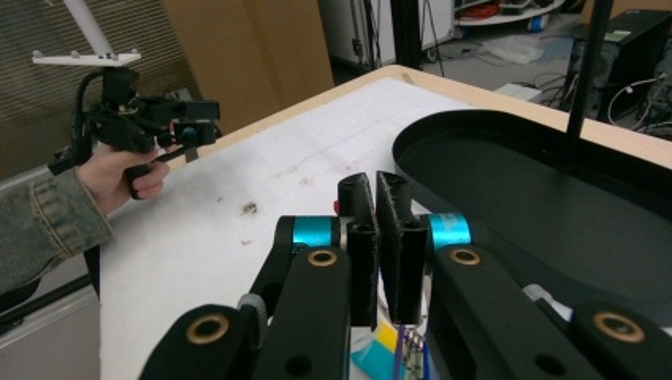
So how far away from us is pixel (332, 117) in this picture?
Somewhere near 54.4 centimetres.

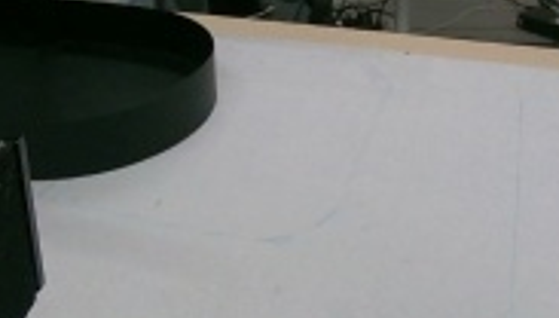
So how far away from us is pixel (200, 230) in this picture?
Somewhere near 27.4 centimetres.

